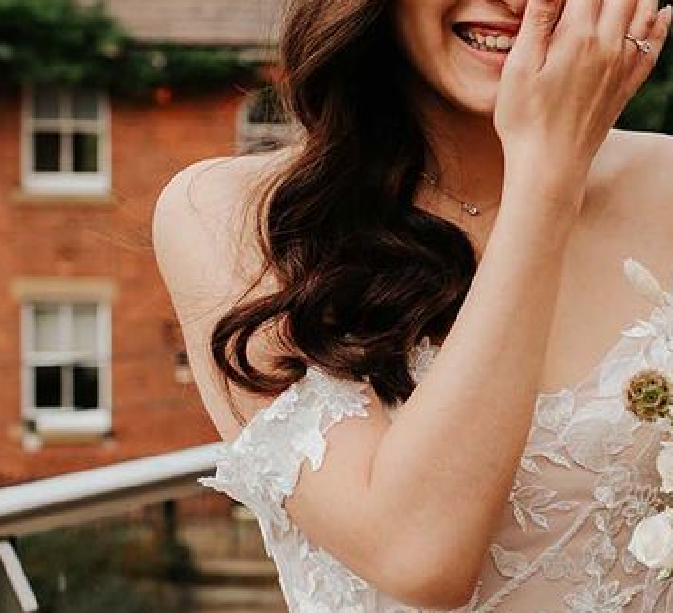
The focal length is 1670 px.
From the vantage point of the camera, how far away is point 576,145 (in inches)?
54.0

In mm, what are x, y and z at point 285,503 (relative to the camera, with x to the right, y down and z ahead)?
(-43, 170, 1468)

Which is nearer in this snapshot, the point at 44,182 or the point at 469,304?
the point at 469,304

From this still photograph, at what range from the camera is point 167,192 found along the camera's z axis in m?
1.63

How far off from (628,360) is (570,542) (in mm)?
175

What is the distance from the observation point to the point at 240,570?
259 centimetres

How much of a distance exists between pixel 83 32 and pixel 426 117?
16166 millimetres

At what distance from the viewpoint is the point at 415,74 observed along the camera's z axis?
5.53 feet

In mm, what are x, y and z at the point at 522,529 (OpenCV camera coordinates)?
(168, 202, 1517)

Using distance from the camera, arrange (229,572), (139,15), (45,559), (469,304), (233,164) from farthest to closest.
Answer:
(139,15) → (229,572) → (45,559) → (233,164) → (469,304)

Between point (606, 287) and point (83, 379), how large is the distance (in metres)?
17.3

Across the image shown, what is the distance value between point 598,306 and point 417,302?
0.19 meters

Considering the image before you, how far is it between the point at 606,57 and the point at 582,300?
0.31 metres

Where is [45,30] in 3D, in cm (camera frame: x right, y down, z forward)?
(-299, -285, 1746)

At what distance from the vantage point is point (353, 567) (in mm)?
1408

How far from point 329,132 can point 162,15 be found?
53.7ft

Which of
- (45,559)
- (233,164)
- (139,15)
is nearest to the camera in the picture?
(233,164)

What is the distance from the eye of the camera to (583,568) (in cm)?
152

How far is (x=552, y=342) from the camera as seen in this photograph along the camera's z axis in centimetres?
156

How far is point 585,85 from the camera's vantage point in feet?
4.50

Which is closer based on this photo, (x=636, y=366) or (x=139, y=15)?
(x=636, y=366)

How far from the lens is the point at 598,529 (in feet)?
5.00

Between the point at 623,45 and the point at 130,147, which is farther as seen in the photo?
the point at 130,147
